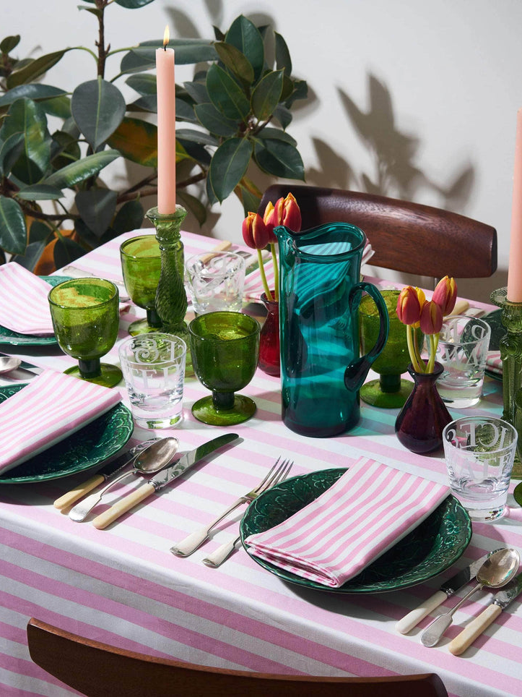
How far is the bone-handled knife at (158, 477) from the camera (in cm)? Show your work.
Opposite edges: (93, 526), (230, 433)
Actual size across the view ≈ 18.6 cm
Size in the image = √((230 - 93)² + (526 - 433)²) = 166 px
Focal length ≈ 940 px
Depth = focal length · actual size / size in the image = 940 · 18.6 / 166 = 105.3 cm
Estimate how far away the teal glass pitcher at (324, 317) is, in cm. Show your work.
Opposite edges: (331, 222), (339, 435)
Actual size across the view ≈ 25.2 cm
Size in the image = √((339 - 331)² + (435 - 222)²) = 213 px
Depth = focal length · actual size / size in the image = 940 · 25.2 / 213 = 111.2 cm
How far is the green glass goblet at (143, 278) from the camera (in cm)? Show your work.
Opposite edges: (138, 236), (149, 331)
Actual size across the view ≈ 14.2 cm
Size in the image = √((149 - 138)² + (331 - 236)²) = 96 px
Depth = focal length · actual size / size in the image = 940 · 14.2 / 96 = 139.0 cm
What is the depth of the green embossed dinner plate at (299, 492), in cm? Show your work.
Opposite edges: (248, 508), (458, 559)
Actual size across the view ≈ 22.2 cm
Size in the image = √((458 - 248)² + (559 - 508)²) = 216 px
Depth = focal length · actual size / size in the image = 940 · 22.2 / 216 = 96.6 cm
